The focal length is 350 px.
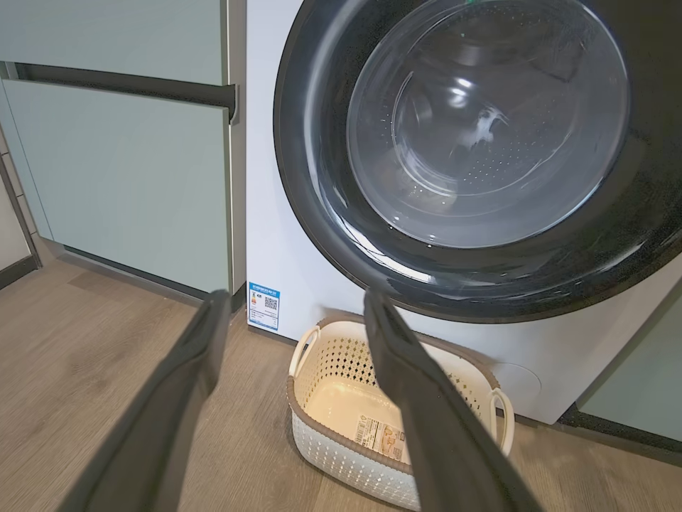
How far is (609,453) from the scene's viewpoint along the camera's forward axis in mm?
653

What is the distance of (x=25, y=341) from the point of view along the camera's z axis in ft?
2.186

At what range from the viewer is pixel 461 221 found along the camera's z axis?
487 mm

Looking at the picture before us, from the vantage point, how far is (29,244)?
2.700 ft

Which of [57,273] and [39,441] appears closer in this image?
[39,441]

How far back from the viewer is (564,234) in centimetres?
42.8

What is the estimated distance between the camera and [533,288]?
0.455 m

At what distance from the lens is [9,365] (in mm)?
618

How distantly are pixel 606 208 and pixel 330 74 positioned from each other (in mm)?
341

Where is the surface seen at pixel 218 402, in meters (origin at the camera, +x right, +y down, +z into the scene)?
(-0.226, 0.271, 0.623)

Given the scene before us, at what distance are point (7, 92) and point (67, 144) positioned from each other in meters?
0.158

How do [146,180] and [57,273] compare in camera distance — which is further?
[57,273]

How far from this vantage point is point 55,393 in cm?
59.1

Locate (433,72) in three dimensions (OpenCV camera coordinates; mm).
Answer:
(108, -215, 415)

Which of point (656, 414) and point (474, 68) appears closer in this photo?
point (474, 68)

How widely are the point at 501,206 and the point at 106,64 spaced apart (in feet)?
2.021

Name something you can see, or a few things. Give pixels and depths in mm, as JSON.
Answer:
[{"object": "basket", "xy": [334, 441], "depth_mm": 430}, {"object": "washing machine door", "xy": [484, 284], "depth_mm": 479}]

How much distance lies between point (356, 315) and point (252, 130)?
1.179 feet
